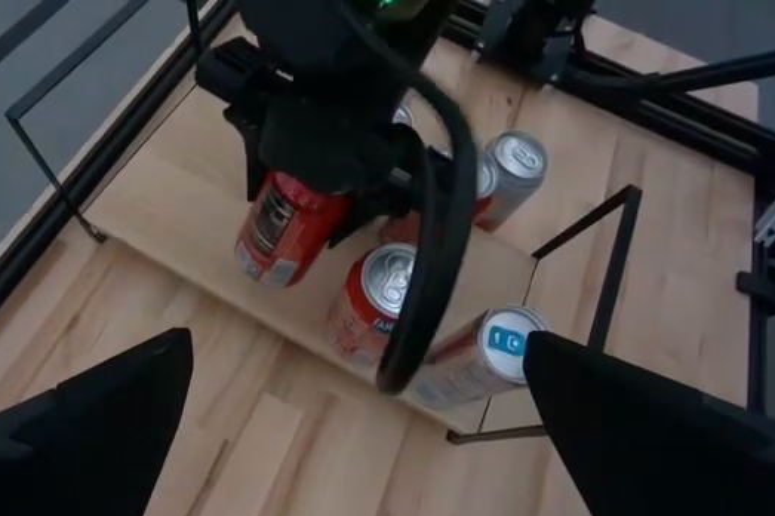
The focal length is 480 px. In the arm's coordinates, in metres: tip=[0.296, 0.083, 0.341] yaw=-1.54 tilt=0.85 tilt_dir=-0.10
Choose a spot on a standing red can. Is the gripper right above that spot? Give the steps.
Standing red can: pixel (378, 303)
Spot straight below the gripper: (276, 479)
Error right in the picture ≈ 0.052 m
Error up in the picture ≈ 0.093 m
Picture right, in the arm's axes = (cos(yaw), sin(yaw)) = (cos(-1.54), sin(-1.54)) = (0.031, -1.000)
Picture up, in the arm's axes = (-sin(yaw), cos(yaw)) = (1.000, 0.031)
Move = error right × picture right + error up × picture up = 0.052 × (0.031, -1.000) + 0.093 × (1.000, 0.031) = (0.095, -0.049) m
New position = tip + move = (0.296, 0.083) + (0.095, -0.049) = (0.391, 0.034) m
Distance to move = √(0.095² + (-0.049)²) = 0.107 m
Lined up (within 0.02 m)? 0.107 ≥ 0.02, so no
